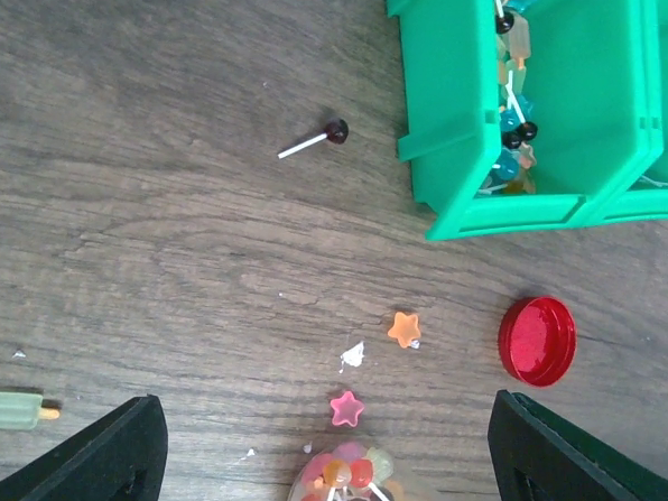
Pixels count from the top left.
### If I'm facing the camera, should I look to my left or right of the green popsicle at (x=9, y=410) to find the orange star at (x=405, y=330)?
left

### Which way would a fan aimed from the green popsicle at the orange star at (x=405, y=330) push the air, left or right as seen by the camera?
right

